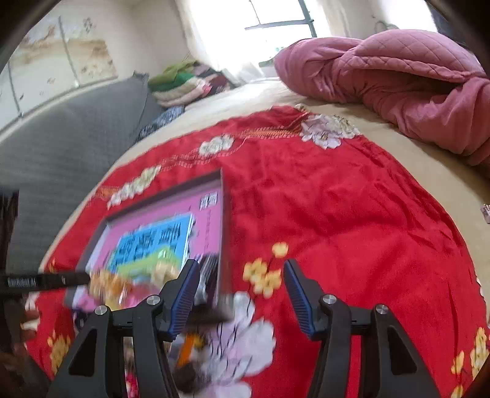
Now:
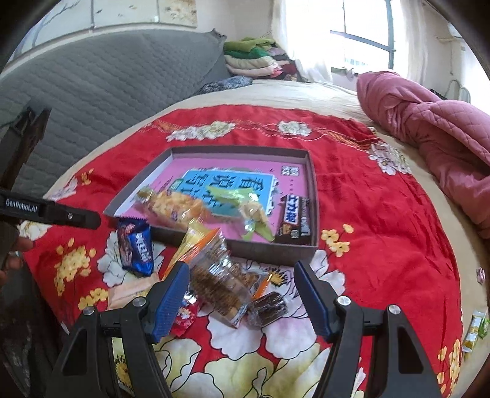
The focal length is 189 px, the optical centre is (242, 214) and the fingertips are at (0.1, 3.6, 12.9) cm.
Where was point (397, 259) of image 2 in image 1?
[358, 266]
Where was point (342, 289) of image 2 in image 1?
[270, 346]
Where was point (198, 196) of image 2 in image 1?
[124, 266]
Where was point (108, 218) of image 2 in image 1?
[67, 310]
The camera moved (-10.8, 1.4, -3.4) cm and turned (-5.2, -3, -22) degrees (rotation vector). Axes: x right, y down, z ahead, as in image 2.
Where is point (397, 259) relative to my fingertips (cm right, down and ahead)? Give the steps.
In image 1: (358, 266)
Lens distortion: too large to triangulate
Depth ~ 17.4 cm
Right of the camera ~ 19.5 cm
Down from the camera ~ 5.7 cm
From the fingertips = (right, down, depth) - fingertips = (19.5, 5.7, 17.4) - (0.1, 3.6, 12.9) = (19.4, 2.1, 4.5) cm
Between the fingers? no
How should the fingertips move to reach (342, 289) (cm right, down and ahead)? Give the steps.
In image 1: (270, 346)
Lens distortion: too large to triangulate
Depth ~ 16.0 cm
Right of the camera ~ 10.0 cm
Down from the camera ~ 7.6 cm
From the fingertips = (right, down, depth) - fingertips = (10.0, 7.6, 16.0) - (0.1, 3.6, 12.9) = (9.9, 4.0, 3.1) cm
Between the fingers? no
